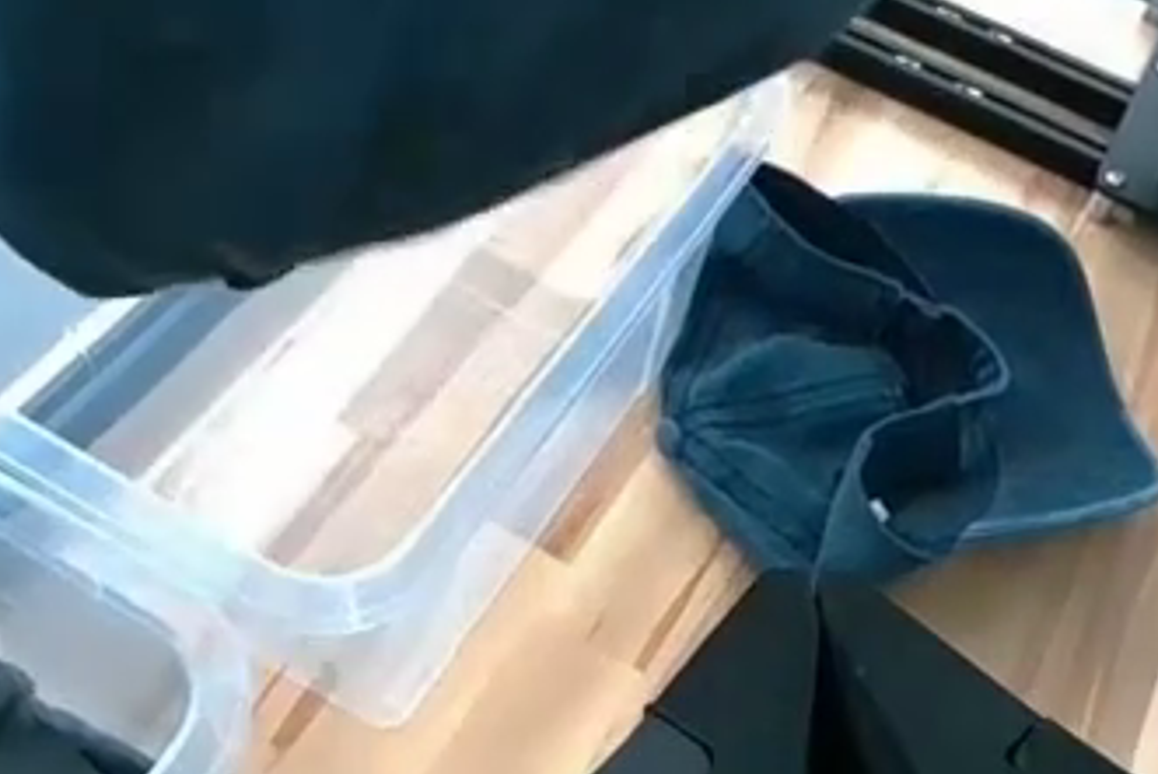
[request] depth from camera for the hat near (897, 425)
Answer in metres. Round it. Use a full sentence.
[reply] The hat near (897, 425) appears at a camera distance of 0.45m.
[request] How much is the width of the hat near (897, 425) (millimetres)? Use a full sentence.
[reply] In reality, the hat near (897, 425) is 209mm wide.
